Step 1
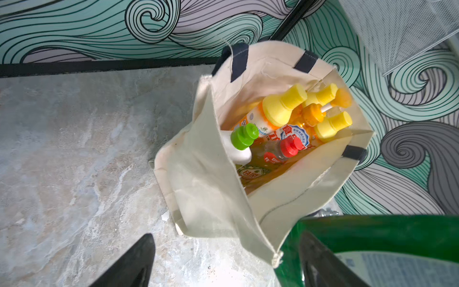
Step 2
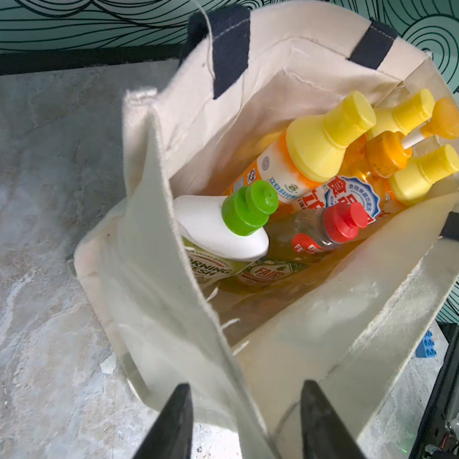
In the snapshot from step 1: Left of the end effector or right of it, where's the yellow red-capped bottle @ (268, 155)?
Right.

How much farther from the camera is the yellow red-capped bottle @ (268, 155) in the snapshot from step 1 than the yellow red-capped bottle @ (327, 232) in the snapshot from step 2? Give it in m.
0.054 m.

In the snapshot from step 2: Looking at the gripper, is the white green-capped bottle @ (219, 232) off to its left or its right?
Left.

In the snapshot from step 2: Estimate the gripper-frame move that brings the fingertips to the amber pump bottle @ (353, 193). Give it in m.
Right by 0.095 m / up by 0.005 m / forward by 0.172 m.

